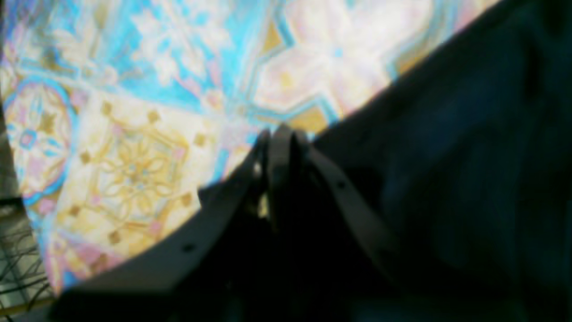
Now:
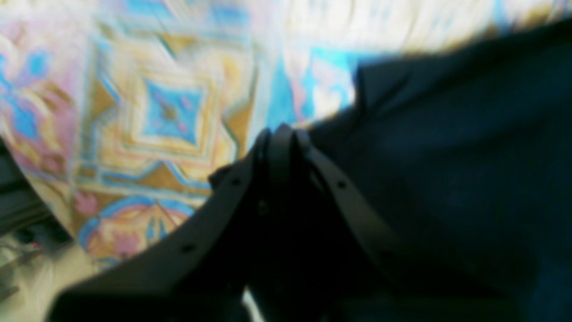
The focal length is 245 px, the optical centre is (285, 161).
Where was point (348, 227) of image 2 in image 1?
on the gripper
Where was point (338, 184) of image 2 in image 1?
on the gripper
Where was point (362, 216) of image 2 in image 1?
on the gripper
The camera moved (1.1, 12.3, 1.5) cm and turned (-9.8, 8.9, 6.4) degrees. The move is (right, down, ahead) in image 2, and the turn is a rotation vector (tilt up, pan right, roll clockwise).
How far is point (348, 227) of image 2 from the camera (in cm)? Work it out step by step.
Same point in image 1: it moves with the camera, so can't triangulate
Depth by eye ≈ 6.4 cm
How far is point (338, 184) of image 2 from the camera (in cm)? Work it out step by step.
Same point in image 1: it moves with the camera, so can't triangulate
Depth by eye ≈ 8.2 cm
